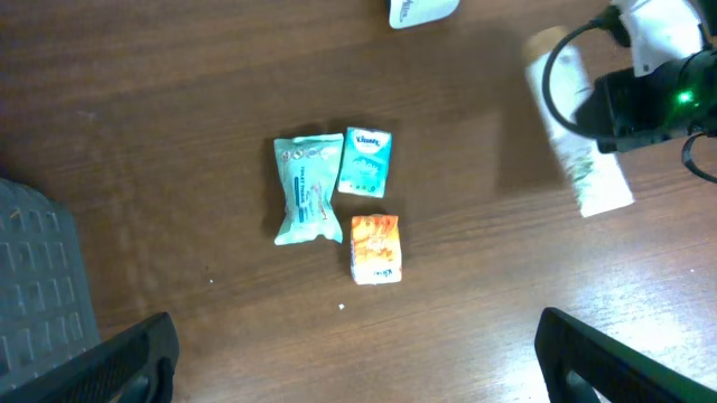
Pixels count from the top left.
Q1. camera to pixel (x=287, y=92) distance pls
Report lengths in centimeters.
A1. About 44.1 centimeters.

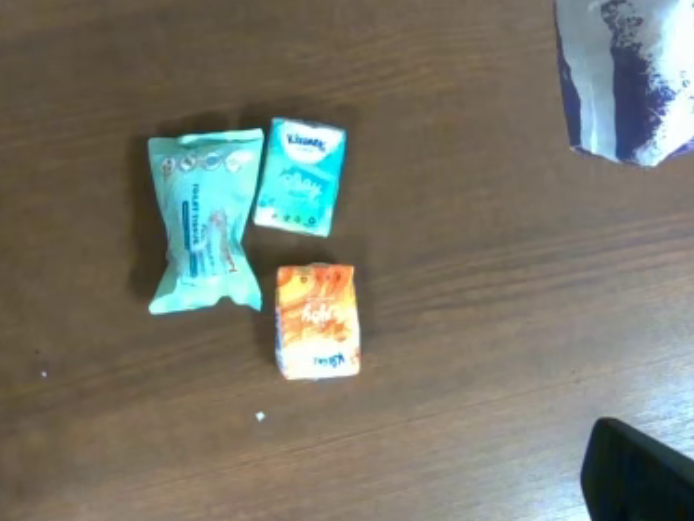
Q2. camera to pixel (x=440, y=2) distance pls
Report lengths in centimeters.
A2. About 46.2 centimeters.

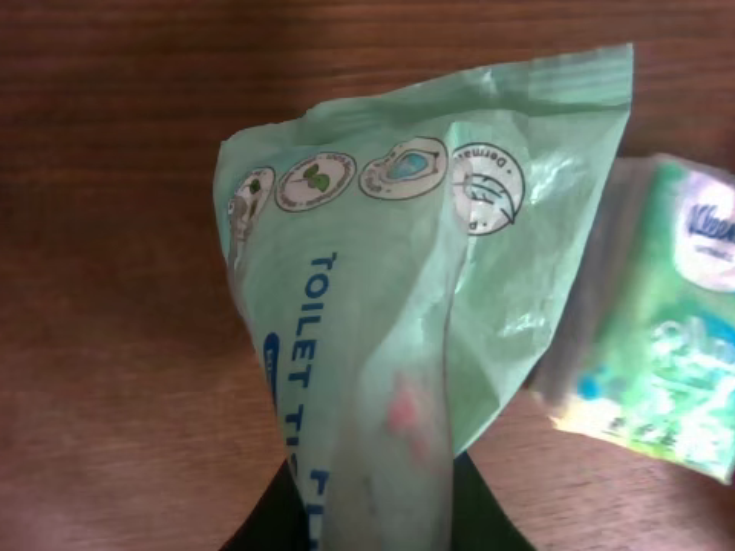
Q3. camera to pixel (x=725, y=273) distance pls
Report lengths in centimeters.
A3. About 12.1 centimeters.

